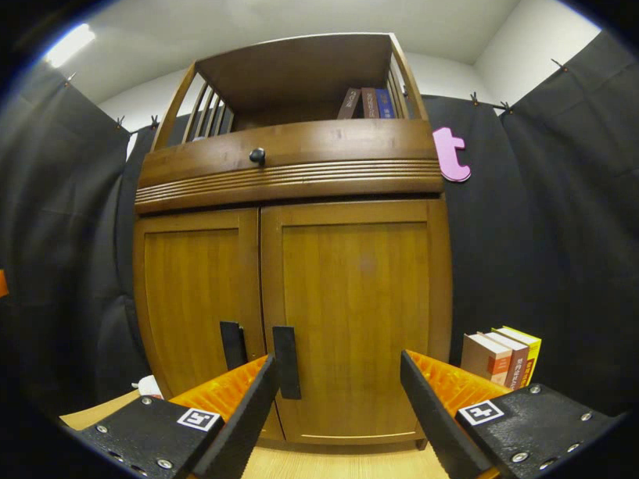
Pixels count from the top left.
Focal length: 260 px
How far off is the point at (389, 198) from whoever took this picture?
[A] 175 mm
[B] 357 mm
B
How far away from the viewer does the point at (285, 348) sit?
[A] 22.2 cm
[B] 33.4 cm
B
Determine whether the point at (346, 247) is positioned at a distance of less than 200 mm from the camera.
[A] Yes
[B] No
B
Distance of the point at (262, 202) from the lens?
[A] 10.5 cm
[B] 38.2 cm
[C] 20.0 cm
B
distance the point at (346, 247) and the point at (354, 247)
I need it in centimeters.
1.1 cm
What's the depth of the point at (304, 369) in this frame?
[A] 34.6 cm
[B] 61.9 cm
A
